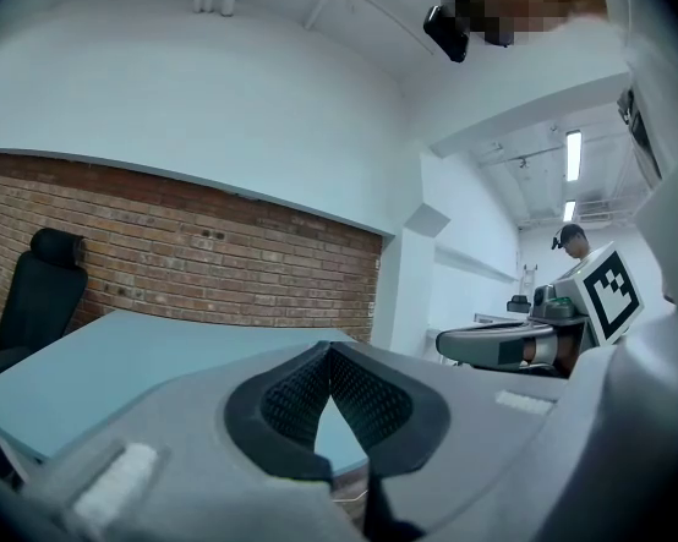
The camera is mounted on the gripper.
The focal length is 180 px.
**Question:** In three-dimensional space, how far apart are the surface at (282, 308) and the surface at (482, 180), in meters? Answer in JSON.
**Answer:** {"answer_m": 3.534}

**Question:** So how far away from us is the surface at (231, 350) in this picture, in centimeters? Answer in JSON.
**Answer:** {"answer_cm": 62.2}

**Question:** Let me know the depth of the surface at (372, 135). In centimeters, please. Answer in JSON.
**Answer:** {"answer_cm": 112.4}

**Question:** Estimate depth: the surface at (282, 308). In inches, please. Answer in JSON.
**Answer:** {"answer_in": 39.0}

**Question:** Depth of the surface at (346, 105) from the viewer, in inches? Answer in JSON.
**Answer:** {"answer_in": 39.1}

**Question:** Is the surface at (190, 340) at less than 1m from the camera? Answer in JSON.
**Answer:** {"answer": true}

